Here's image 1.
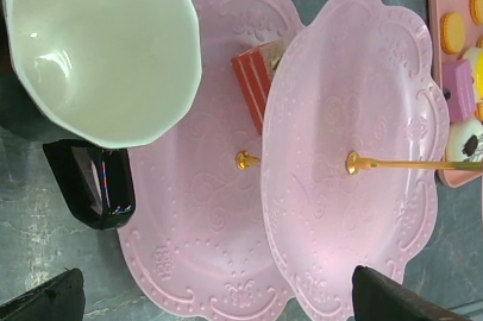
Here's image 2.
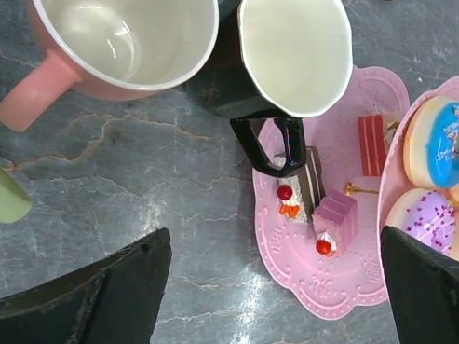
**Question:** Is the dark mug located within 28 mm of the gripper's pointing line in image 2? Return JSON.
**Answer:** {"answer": true}

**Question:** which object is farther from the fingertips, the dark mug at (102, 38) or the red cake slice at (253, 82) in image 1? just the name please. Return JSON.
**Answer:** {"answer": "red cake slice"}

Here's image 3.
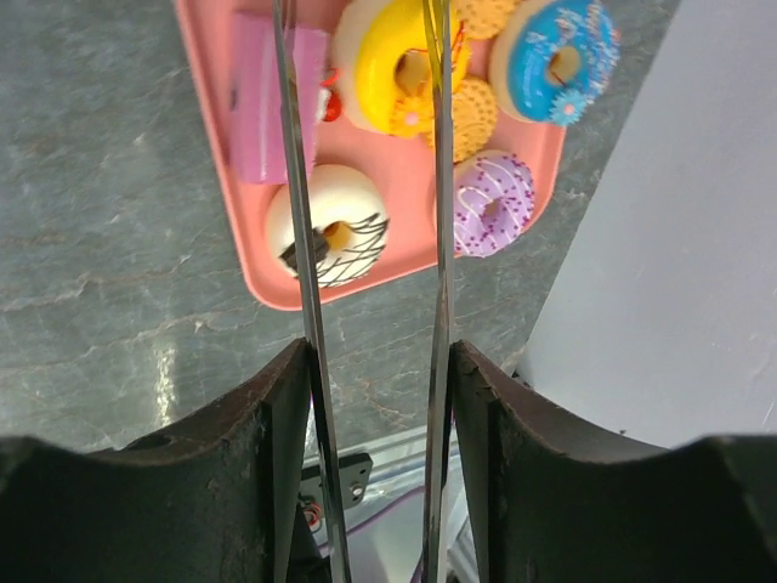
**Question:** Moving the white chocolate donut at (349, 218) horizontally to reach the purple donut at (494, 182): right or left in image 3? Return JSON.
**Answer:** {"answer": "right"}

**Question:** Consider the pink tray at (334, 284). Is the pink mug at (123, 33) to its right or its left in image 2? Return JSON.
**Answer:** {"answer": "left"}

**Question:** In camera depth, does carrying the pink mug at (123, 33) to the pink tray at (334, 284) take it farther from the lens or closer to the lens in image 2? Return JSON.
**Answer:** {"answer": "farther"}

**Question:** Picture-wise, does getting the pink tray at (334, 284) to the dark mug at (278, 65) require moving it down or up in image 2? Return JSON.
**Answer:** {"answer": "up"}

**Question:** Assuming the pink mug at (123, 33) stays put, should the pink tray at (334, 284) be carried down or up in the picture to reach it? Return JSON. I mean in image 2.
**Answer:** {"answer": "up"}

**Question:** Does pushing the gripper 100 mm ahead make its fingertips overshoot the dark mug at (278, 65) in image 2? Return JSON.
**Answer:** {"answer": false}

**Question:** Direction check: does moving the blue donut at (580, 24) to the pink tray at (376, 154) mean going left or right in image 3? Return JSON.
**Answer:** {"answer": "left"}

